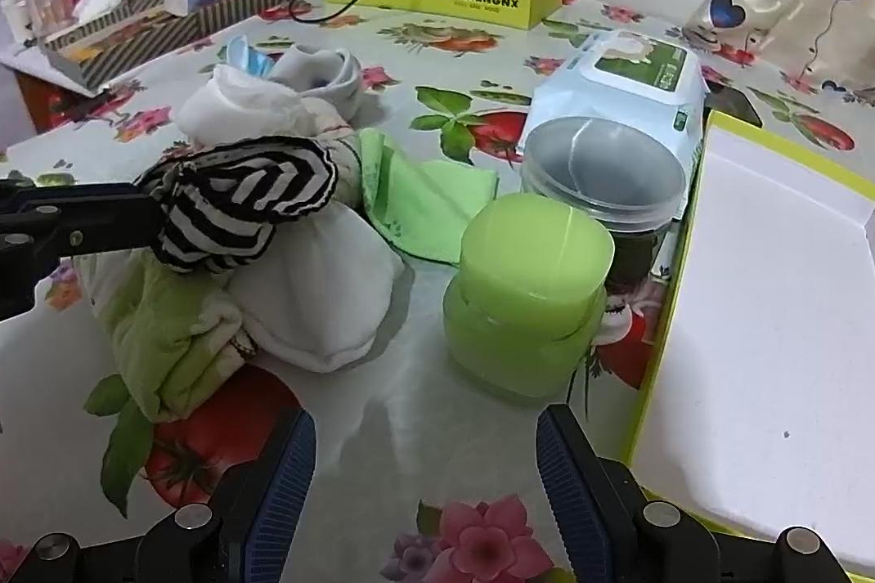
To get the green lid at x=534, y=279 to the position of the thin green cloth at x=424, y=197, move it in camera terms 32 mm to the left, 42 mm up and 102 mm forward.
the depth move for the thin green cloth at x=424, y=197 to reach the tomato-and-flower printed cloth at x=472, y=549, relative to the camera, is closer
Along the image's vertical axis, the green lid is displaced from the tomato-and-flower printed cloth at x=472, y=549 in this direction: up.
